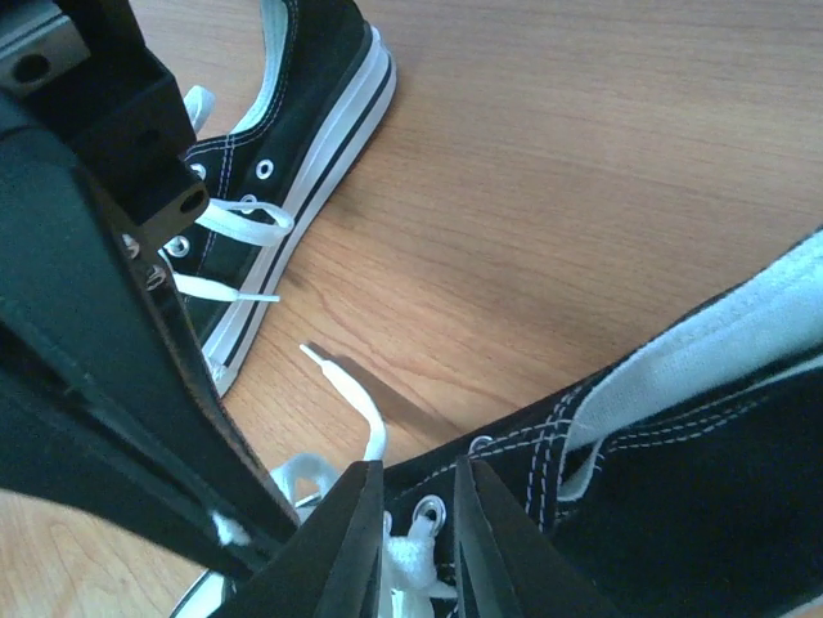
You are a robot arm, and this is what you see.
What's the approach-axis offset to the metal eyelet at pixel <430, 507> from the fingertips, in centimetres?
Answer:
1.3 cm.
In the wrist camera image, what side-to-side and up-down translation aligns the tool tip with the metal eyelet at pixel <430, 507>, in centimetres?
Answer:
0.3 cm to the right, then 1.9 cm down.
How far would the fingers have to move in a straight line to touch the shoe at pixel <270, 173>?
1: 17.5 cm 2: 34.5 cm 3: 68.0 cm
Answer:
1
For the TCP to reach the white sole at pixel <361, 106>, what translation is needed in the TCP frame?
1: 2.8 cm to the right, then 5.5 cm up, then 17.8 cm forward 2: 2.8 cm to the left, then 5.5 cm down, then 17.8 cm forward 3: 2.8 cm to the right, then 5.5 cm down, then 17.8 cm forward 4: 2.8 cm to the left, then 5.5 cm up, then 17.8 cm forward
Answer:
4
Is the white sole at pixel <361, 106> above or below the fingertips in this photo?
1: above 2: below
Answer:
1
